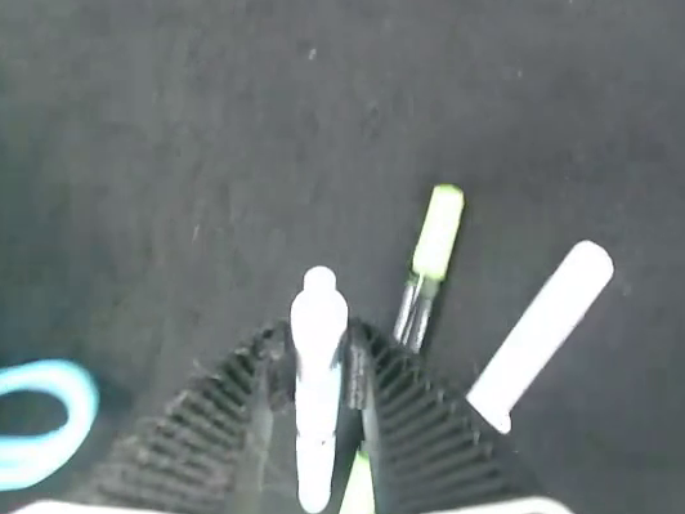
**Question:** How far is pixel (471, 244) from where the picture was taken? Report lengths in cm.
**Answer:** 18.6 centimeters

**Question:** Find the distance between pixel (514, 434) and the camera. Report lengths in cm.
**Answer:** 21.1 centimeters

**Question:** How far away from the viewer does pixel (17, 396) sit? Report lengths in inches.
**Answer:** 8.2 inches

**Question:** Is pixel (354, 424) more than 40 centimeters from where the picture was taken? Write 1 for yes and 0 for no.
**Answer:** 0

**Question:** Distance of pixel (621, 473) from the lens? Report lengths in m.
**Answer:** 0.217 meters

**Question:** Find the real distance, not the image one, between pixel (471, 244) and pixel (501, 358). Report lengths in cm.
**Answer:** 4.2 centimeters

